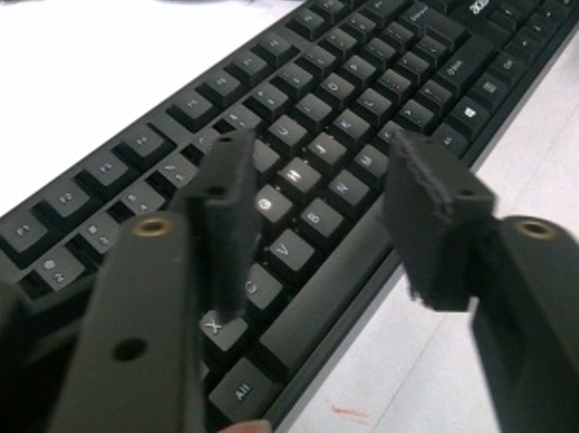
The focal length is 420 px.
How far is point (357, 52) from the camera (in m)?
0.221
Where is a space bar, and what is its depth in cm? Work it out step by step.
Pixel: (292, 338)
Edges: (315, 275), (348, 302)
Apparent span = √((348 − 315)² + (302 − 275)²) = 43 px
True span ≈ 1.5 cm
Depth = focal length × true span ÷ apparent span = 420 × 1.5 ÷ 43 = 14.7 cm
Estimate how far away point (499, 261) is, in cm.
7.4
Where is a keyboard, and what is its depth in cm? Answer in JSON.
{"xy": [416, 52], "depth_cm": 22.3}
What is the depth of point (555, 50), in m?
0.244
